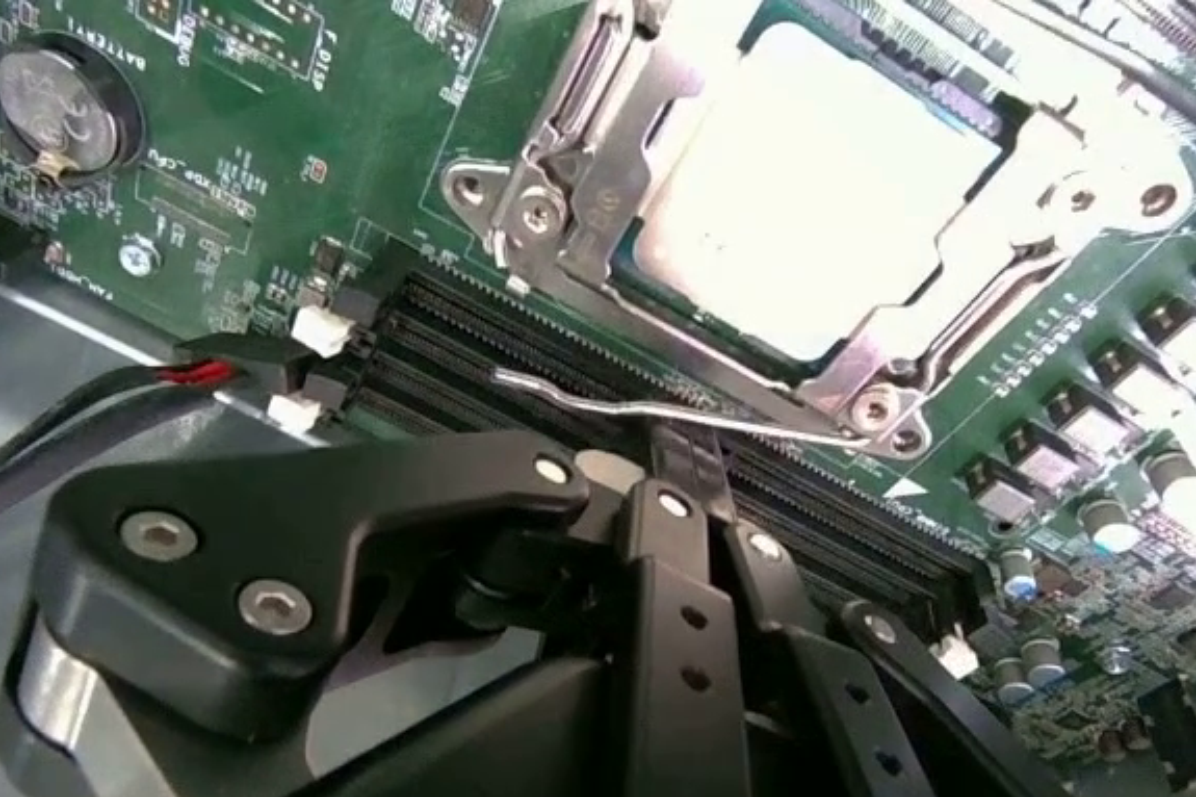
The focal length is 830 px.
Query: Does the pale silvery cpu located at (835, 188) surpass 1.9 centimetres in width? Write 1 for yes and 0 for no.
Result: 1
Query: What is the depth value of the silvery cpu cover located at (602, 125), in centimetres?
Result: 12.4 centimetres.
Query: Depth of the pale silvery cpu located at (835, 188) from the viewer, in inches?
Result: It's roughly 4.9 inches from the lens.
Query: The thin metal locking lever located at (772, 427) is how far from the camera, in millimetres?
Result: It's about 159 millimetres away.
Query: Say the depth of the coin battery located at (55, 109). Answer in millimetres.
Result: I'd estimate 136 millimetres.
